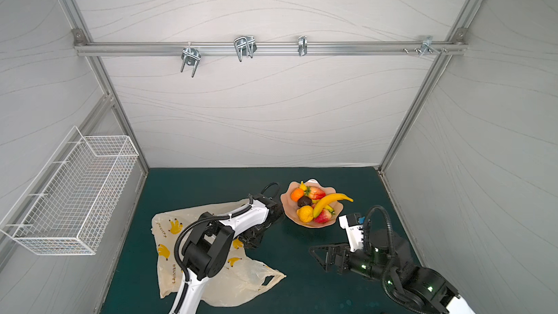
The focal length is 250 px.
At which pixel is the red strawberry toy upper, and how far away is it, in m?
(315, 193), 1.042 m
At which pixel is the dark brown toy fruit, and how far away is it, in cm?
(305, 200), 105.5 cm
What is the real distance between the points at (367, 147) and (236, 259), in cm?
81.4
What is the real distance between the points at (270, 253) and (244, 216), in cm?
34.3
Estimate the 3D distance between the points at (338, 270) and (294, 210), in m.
0.478
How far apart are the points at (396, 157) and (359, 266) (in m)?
0.835
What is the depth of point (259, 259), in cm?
87.7
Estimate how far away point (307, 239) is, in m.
1.016
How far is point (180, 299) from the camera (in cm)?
60.0
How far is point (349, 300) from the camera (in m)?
0.846
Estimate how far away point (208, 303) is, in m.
0.798
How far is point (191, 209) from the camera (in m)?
0.981
